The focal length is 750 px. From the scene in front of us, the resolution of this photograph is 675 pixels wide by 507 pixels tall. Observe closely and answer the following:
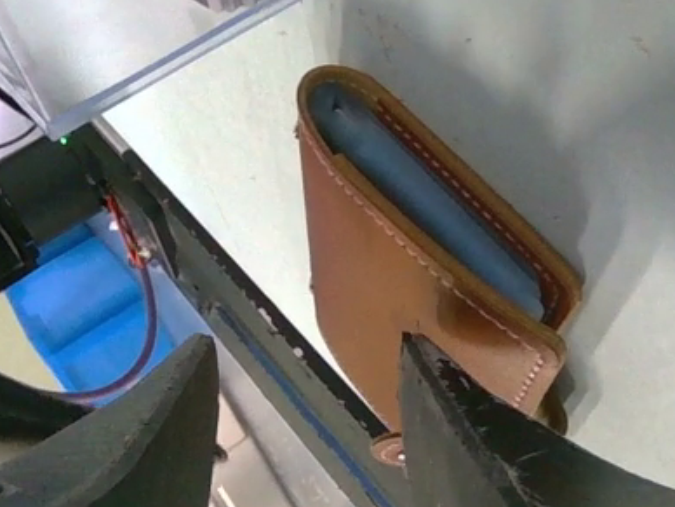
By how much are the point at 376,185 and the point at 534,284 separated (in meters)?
0.04

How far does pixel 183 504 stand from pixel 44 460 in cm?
2.2

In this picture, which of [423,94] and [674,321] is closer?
[674,321]

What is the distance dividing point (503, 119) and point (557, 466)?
0.221 ft

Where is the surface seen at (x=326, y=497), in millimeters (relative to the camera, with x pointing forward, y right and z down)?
(510, -8, 166)

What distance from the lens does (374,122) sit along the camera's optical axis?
15.8 centimetres

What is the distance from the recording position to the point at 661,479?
15.3 centimetres

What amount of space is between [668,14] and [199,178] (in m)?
0.26

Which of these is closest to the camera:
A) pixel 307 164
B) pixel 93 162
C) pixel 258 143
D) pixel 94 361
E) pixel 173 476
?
pixel 173 476

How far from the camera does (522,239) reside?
0.14m

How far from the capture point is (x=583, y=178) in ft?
0.40

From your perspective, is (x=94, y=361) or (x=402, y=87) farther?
(x=94, y=361)

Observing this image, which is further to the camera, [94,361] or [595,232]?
[94,361]

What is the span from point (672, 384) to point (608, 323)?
0.01 meters

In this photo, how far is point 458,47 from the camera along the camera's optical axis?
0.13m

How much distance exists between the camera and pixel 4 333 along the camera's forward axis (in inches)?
29.04

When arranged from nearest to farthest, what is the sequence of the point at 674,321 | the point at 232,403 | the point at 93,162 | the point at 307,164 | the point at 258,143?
1. the point at 674,321
2. the point at 307,164
3. the point at 258,143
4. the point at 93,162
5. the point at 232,403

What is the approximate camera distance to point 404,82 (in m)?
0.15

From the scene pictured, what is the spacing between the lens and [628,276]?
0.13m

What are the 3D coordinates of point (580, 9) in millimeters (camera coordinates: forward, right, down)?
(104, 33, -33)

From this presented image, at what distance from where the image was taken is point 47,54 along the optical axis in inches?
5.07

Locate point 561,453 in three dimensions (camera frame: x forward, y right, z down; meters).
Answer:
(0.086, 0.026, 0.023)

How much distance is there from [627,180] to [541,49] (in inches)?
0.93
